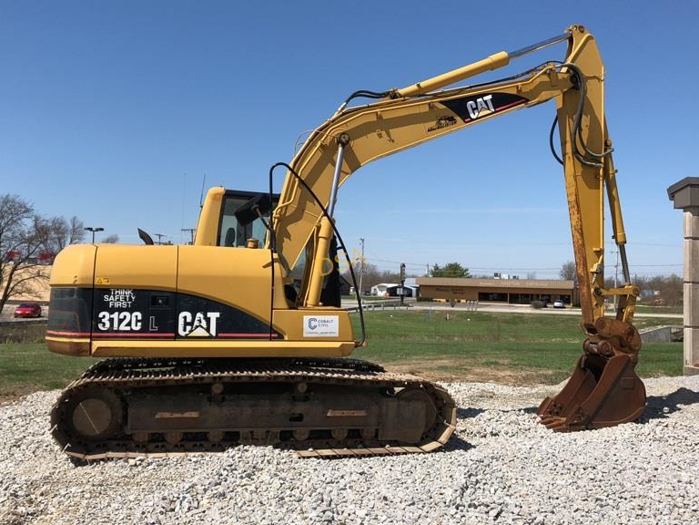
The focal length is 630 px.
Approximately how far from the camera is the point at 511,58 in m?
8.29

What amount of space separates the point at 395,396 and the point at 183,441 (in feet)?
7.95

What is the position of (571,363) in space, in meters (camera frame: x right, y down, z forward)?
(5.68, 2.58, 16.25)

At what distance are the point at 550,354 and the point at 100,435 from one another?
1516cm

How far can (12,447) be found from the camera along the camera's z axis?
7.16 m

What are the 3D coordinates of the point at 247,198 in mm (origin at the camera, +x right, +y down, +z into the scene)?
(-1283, -803, 7874)

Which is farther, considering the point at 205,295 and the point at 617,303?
the point at 617,303

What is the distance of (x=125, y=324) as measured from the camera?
21.9ft

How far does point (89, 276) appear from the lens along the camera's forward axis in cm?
662

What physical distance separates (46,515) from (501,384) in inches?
367

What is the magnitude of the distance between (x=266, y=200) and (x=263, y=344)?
1836 mm

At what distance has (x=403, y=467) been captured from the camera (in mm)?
6250

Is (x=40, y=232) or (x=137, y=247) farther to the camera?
(x=40, y=232)

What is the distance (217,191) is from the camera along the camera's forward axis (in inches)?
304

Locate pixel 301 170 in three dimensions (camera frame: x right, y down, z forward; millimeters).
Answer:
(-594, -1134, 7809)

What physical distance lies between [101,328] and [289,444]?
7.86 ft

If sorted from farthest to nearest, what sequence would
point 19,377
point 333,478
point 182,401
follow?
1. point 19,377
2. point 182,401
3. point 333,478

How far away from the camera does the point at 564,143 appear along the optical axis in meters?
8.84

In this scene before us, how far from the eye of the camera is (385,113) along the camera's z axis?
8.07 metres

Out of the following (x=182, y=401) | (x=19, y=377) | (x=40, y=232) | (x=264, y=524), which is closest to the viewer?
(x=264, y=524)

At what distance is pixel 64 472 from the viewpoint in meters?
6.21

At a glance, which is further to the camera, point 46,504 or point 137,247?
point 137,247

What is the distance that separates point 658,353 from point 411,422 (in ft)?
51.3
